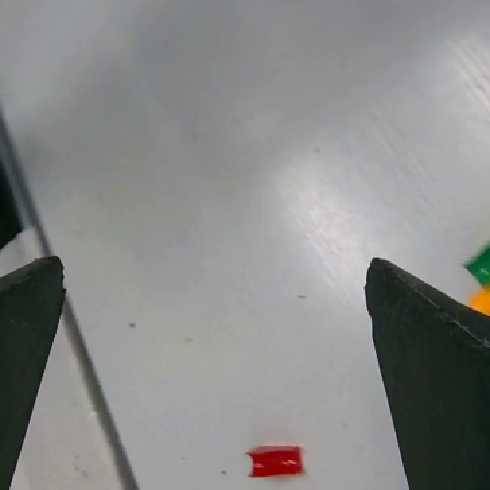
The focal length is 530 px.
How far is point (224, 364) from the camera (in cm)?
39.7
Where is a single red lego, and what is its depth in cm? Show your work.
Position in the image: (273, 462)
Edges: (252, 462), (302, 459)
Size in the image = √((302 − 252)² + (462 − 459)²) = 50 px
Physical size ≈ 3.4 cm
Distance from the camera = focal length × physical size / size in the image = 530 × 3.4 / 50 = 36.0 cm
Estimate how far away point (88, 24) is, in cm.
53.1
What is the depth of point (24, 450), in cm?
51.2
